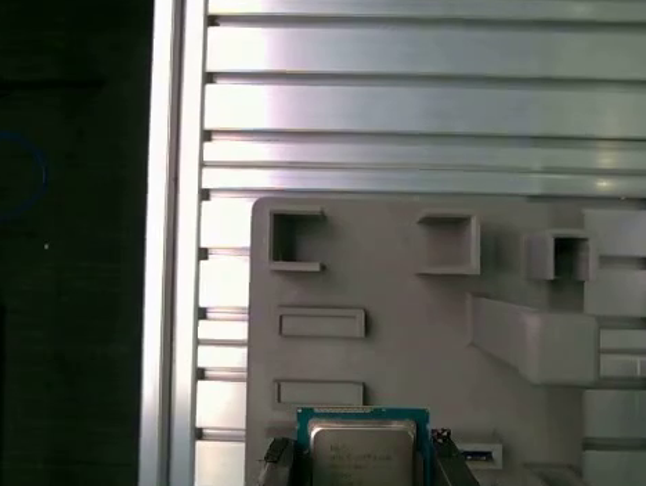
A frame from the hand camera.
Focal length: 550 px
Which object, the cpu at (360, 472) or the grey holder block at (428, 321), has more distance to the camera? the grey holder block
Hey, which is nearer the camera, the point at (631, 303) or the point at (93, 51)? the point at (631, 303)
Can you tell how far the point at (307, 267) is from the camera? 12.7 inches
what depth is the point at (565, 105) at 14.4 inches
